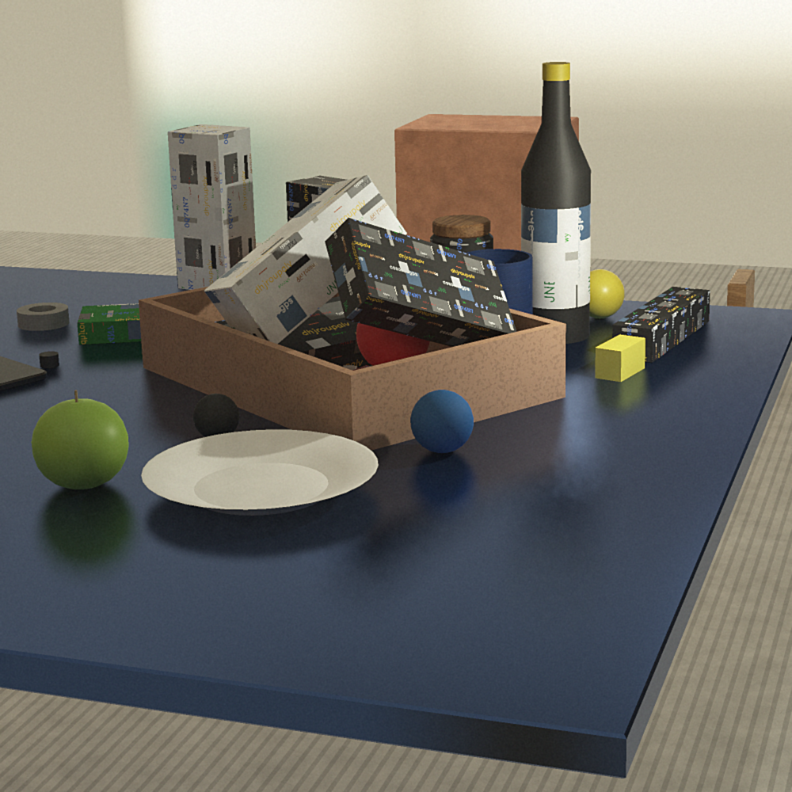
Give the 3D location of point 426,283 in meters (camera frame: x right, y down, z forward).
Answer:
(0.029, -0.107, 1.591)

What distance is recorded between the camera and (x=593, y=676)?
3.527 ft

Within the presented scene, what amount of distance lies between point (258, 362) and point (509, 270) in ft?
1.008

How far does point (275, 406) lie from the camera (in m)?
1.590

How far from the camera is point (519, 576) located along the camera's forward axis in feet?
4.043

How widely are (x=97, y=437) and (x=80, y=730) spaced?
1627mm

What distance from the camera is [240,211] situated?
6.882 feet

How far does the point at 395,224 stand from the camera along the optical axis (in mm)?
1681

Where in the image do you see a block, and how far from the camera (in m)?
(620, 358), 1.688 m

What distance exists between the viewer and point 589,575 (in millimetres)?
1230

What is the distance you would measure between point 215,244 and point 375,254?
0.562m

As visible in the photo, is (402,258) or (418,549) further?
(402,258)

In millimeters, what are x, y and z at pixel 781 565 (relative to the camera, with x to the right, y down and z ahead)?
(810, 357, 3509)

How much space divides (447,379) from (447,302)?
0.087 metres

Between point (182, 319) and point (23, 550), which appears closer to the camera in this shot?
point (23, 550)

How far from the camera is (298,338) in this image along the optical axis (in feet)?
5.630

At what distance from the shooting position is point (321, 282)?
164.3 centimetres

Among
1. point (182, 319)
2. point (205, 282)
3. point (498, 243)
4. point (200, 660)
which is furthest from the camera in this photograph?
point (498, 243)
